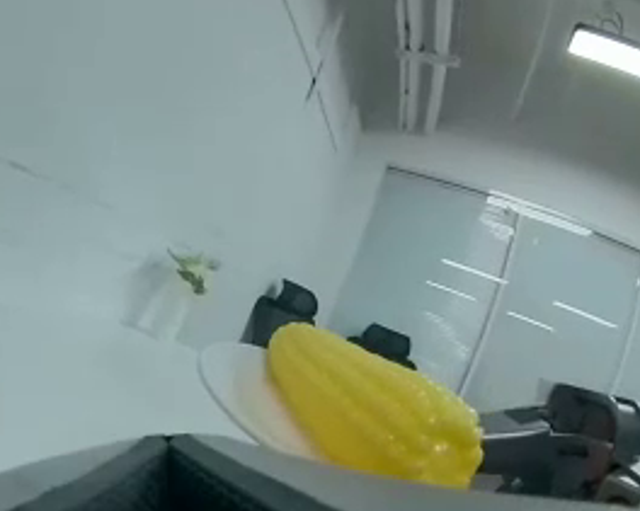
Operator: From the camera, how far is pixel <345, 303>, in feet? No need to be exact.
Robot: about 10 ft
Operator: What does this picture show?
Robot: A tilted view of a bright room, with a yellow ear of corn by a white plate up close, a small green plant on the left, and dark chairs and glass panels behind.
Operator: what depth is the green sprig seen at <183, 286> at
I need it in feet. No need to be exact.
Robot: about 4 ft
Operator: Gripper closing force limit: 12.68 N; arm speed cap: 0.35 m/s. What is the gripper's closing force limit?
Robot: 12.68 N
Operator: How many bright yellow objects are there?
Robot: Just one
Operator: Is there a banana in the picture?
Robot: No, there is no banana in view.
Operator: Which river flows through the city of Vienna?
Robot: The Danube
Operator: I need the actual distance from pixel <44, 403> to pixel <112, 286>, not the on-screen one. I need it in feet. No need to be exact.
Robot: about 2 ft
